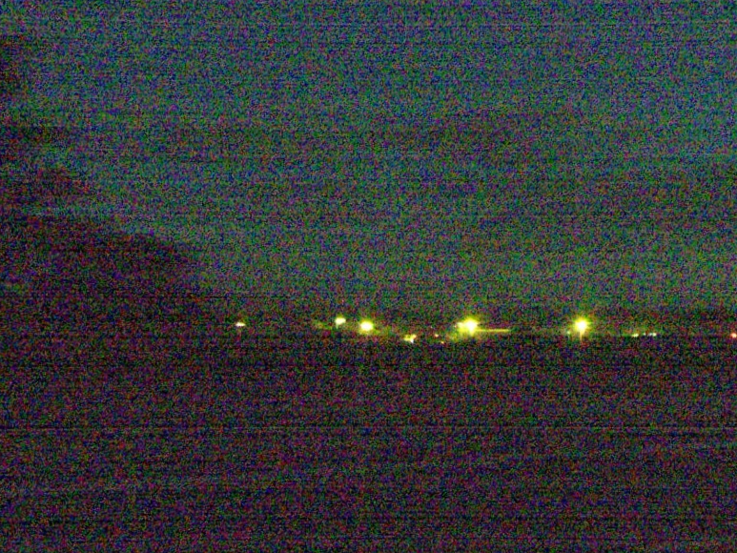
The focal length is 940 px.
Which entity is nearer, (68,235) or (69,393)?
(69,393)

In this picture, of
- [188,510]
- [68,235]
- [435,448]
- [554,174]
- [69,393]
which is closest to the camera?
[188,510]

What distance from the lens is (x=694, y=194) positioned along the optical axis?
40.4 metres

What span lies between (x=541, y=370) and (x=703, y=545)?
5.70 m

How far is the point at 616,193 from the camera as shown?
38.5 meters

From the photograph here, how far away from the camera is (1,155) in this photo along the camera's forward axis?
5082 cm

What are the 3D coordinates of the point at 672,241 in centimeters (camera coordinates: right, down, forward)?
(1317, -146, 3972)

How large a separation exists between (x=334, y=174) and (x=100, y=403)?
2443 centimetres

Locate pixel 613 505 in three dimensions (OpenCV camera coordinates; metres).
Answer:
(2.02, 1.81, 7.51)

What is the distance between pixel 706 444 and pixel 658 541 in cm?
531

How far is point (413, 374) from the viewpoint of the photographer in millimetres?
10791

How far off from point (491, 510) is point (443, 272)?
91.2 feet

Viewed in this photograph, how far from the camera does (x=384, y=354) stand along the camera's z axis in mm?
11691

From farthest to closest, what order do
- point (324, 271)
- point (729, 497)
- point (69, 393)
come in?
1. point (324, 271)
2. point (69, 393)
3. point (729, 497)

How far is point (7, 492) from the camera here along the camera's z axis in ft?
25.5

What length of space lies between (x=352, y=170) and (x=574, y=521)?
88.3ft

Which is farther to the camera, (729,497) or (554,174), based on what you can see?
(554,174)

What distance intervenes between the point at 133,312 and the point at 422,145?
1455 cm

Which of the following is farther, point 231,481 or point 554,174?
point 554,174

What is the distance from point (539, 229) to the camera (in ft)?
121

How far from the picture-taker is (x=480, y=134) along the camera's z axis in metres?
35.9

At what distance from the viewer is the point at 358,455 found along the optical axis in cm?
989

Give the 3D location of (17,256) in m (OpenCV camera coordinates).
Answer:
(-17.79, -0.93, 49.73)
